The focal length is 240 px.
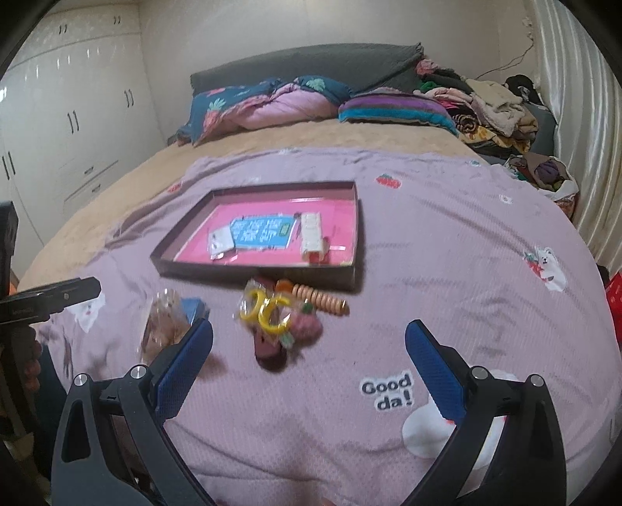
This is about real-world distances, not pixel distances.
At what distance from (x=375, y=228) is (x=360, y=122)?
38.07 inches

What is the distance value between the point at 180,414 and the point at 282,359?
12.2cm

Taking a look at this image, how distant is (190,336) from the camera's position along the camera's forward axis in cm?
8.9

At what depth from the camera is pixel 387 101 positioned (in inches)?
38.56

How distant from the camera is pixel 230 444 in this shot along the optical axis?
0.493 ft

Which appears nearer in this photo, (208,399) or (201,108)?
(208,399)

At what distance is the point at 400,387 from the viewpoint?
6.94 inches

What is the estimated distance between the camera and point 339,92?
1120 millimetres

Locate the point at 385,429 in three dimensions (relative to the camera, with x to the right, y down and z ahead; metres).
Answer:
(0.063, 0.143, 0.150)

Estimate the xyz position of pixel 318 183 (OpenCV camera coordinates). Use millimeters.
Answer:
(17, -134, 432)

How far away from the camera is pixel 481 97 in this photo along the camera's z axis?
41.76 inches

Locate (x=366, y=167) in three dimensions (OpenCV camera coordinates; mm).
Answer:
(141, -214, 545)

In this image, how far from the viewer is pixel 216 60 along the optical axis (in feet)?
5.469

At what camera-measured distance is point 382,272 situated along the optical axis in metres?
0.283

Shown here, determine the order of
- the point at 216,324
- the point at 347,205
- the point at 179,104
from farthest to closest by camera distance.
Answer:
the point at 179,104
the point at 347,205
the point at 216,324

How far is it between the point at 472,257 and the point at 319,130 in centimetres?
93.0

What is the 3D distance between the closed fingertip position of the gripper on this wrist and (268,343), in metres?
0.107

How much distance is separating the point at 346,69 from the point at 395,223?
190.0cm

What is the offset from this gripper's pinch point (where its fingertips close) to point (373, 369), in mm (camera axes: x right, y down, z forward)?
(58, 67, 66)

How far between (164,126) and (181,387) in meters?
3.186

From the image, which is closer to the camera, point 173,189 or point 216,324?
point 216,324

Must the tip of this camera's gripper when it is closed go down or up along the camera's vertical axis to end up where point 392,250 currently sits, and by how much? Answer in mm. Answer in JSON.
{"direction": "up", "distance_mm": 44}

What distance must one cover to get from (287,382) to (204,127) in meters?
1.442

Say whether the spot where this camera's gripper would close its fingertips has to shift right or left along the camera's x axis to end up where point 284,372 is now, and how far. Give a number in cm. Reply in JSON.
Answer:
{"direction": "left", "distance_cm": 2.5}

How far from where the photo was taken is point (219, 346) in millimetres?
232

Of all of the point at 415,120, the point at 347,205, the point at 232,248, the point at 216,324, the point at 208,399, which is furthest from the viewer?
the point at 415,120

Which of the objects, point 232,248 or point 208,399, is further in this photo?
point 232,248
